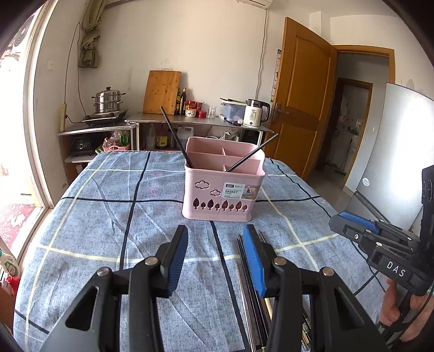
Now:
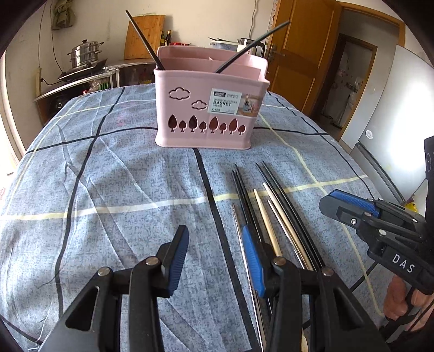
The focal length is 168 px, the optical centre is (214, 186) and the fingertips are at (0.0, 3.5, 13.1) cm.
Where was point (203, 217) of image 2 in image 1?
[217, 269]
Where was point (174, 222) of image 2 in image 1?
[199, 271]
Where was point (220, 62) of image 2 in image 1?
[230, 158]
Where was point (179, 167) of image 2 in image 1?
[201, 236]
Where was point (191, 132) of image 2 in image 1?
[209, 210]
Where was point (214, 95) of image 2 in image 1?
[226, 186]
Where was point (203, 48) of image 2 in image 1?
[218, 140]
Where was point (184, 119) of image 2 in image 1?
[204, 201]
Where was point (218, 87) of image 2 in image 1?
[229, 181]
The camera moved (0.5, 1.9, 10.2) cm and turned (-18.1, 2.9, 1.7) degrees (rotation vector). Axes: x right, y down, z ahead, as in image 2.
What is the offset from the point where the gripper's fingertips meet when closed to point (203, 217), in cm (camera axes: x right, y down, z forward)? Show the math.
Same point in image 1: (217, 269)
Lens distortion: small
Corrected for the turn = (217, 269) rotated by (18.1, -2.9, -1.7) degrees = (210, 210)
Shift in x = 210 - 203 = 7 px, too small to triangulate
Depth: about 15.9 cm
Right of the camera = (x - centre x) * depth / focal length = (203 - 214) * 15.9 / 168 = -1.0 cm
Down from the camera = (y - centre y) * depth / focal length = (217 - 186) * 15.9 / 168 = 2.9 cm
From the fingertips = (right, down, depth) - fingertips = (-1.0, 2.9, 15.9) - (0.0, 3.5, 13.1) = (-1.0, -0.6, 2.8) cm
Between the fingers? no
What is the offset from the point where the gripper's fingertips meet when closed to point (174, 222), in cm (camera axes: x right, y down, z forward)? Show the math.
Same point in image 1: (199, 271)
Lens distortion: small
Corrected for the turn = (199, 271) rotated by (18.1, -2.9, -1.7) degrees = (194, 213)
Shift in x = 194 - 174 = 20 px
Pixels from centre = 194 - 214 = -20 px
Depth = (focal length * move right - pixels from centre * move ahead) / shift = (168 * 0.5 - (-20) * 10.2) / 20 = (84 - (-204)) / 20 = 288 / 20 = 14.4 cm
Right of the camera: about -3.6 cm
Down from the camera: about 3.2 cm
From the fingertips = (right, down, depth) - fingertips = (-3.6, 3.2, 14.4) - (0.0, 3.5, 13.1) = (-3.6, -0.3, 1.3) cm
Between the fingers? maybe
